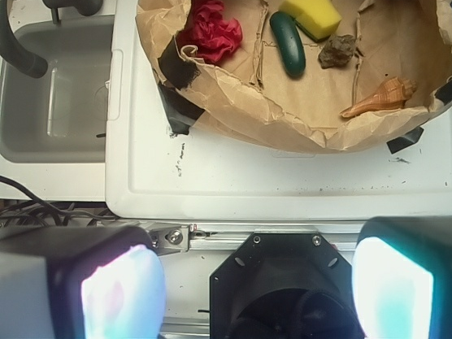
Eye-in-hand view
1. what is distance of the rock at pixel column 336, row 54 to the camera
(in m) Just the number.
0.269
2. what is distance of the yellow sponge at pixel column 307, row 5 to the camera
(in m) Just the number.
0.269
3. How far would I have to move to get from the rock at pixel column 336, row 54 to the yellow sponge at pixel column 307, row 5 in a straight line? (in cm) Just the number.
5.9
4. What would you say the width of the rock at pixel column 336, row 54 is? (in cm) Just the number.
3.4
